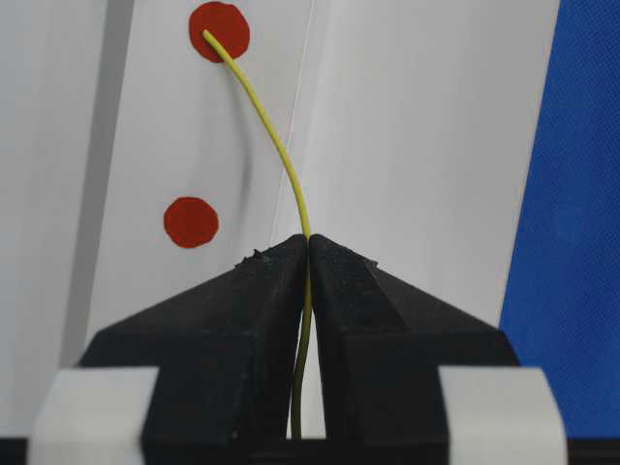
> Give the depth of the spot at x=475, y=433 relative to the camera.
Around 0.063 m
> Depth of the spot at x=82, y=136 from the viewer?
Around 0.197 m
> How far does the spot at x=567, y=63 sit from the spot at x=139, y=364?
Around 0.196 m
